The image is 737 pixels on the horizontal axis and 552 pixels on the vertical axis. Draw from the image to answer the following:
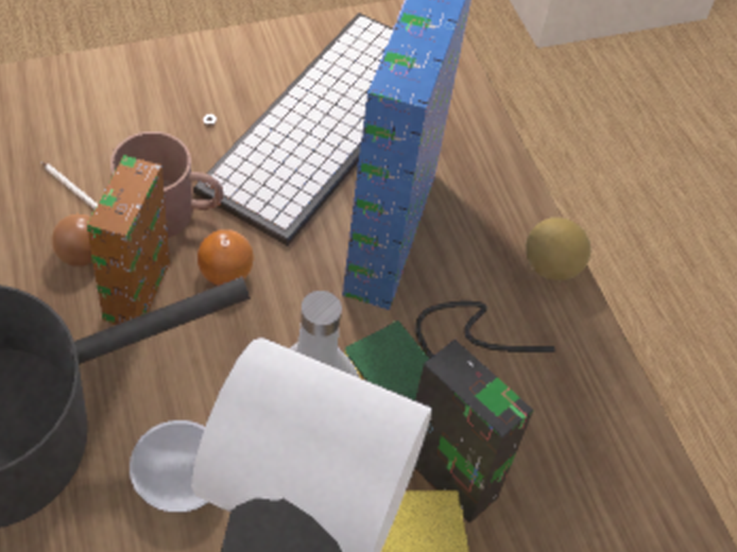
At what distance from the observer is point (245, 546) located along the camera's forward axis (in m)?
0.589

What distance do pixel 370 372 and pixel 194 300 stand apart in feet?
0.666

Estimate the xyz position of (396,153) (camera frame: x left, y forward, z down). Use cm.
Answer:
(-2.4, 103.0, -10.9)

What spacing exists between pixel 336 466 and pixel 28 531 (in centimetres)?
57.8

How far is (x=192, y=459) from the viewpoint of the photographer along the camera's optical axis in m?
1.110

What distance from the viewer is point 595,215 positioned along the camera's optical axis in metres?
2.548

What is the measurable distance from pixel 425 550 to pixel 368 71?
60.8 centimetres

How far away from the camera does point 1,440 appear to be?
3.607ft

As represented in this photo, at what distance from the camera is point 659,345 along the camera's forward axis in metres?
2.376

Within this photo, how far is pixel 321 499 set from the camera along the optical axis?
1.917 feet

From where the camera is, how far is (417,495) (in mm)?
1077

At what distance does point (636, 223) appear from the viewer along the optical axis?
100.15 inches

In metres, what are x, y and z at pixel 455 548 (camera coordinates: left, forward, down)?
(-0.073, 1.053, 0.236)
